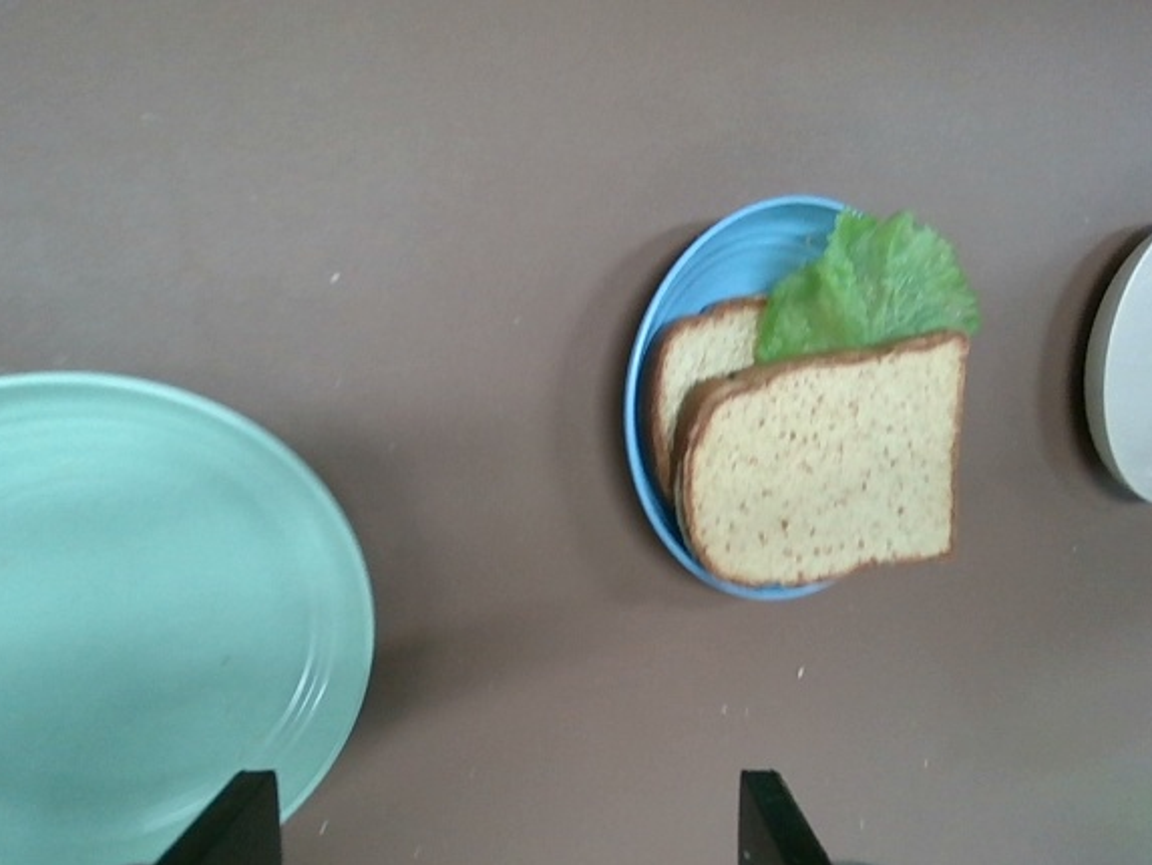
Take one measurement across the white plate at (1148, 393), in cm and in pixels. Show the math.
Real span ~ 16.9 cm
Edge pixels: (1140, 244), (1140, 499)
Apparent span = 499 - 244 = 255 px
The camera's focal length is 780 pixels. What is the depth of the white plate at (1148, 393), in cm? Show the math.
Distance = focal length * real span / apparent span = 780 * 16.9 / 255 = 51.7 cm
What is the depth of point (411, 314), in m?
0.33
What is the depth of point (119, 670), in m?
0.30
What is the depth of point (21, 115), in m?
0.26
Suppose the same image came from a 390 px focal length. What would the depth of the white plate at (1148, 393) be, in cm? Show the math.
Distance = focal length * real span / apparent span = 390 * 16.9 / 255 = 25.8 cm
